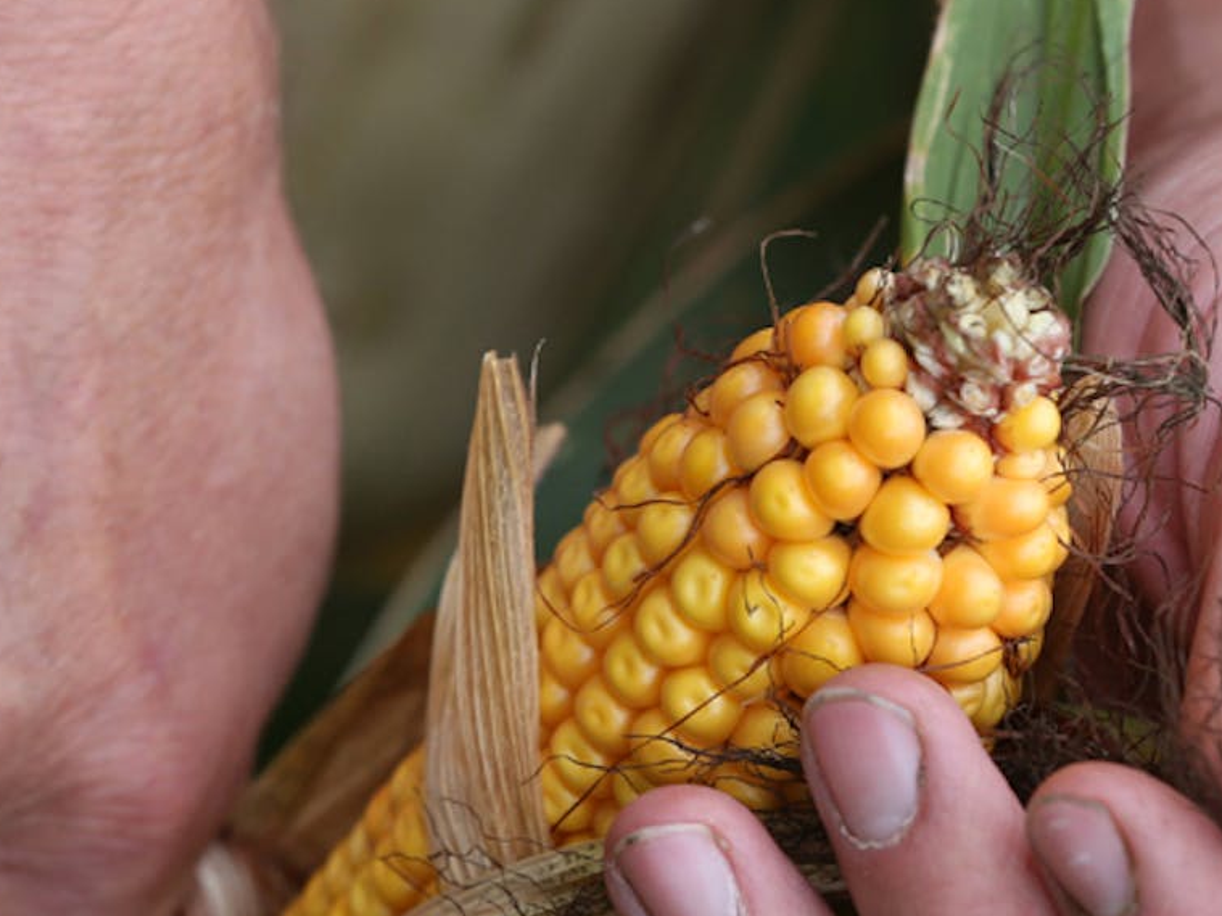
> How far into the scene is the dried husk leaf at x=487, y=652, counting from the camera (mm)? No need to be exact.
Roughly 343 mm.
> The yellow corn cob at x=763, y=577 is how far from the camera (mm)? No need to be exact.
Its depth is about 316 mm.
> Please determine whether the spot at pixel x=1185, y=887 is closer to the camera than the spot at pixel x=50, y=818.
yep
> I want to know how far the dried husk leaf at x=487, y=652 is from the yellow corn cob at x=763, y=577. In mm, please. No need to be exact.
My estimate is 47 mm.
